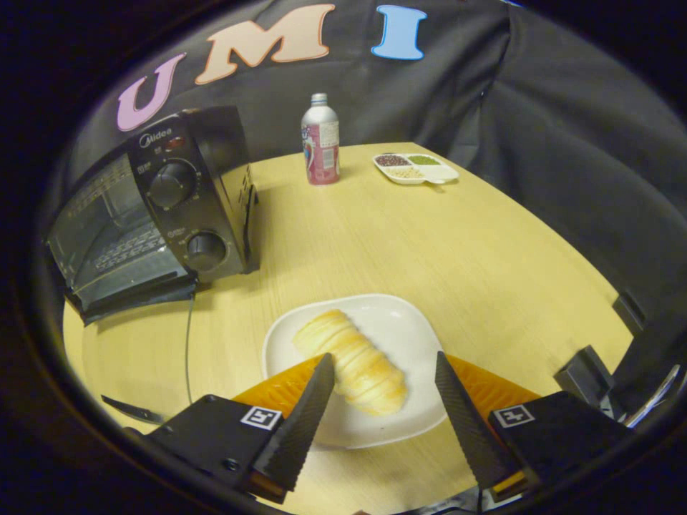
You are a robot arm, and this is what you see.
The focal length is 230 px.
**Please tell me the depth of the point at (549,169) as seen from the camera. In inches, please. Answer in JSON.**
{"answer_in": 16.6}

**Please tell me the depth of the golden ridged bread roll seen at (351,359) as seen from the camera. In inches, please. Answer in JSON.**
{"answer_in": 6.0}

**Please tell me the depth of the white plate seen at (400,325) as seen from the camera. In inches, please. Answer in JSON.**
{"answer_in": 7.4}

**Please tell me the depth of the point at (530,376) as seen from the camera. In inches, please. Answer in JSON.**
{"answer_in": 5.1}

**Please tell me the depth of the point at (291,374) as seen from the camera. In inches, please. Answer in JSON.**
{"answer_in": 4.6}

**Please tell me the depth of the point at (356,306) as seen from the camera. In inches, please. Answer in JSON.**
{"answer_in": 8.1}

